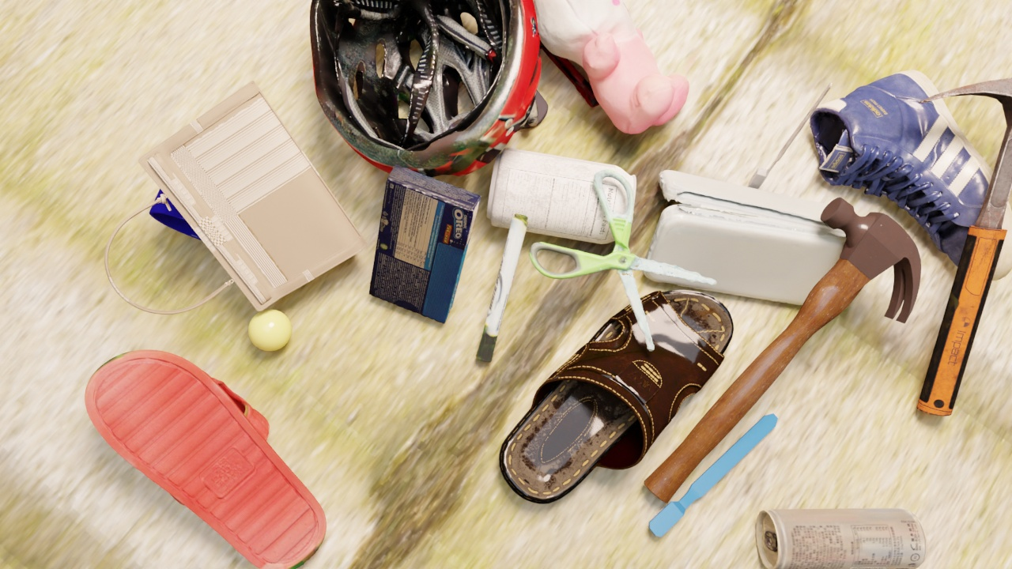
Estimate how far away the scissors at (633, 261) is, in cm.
66.0
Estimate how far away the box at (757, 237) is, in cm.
72.5
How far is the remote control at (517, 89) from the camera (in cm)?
77.9
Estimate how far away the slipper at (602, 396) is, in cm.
67.2
